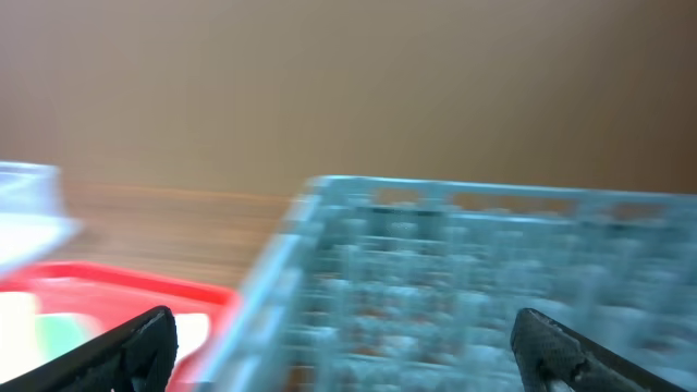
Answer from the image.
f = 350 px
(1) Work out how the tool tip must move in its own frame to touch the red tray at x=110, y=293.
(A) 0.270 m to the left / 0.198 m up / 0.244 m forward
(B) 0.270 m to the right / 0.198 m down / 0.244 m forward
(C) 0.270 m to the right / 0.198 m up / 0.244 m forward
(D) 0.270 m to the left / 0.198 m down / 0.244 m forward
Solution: (D) 0.270 m to the left / 0.198 m down / 0.244 m forward
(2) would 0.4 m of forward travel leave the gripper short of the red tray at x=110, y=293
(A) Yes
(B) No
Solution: (B) No
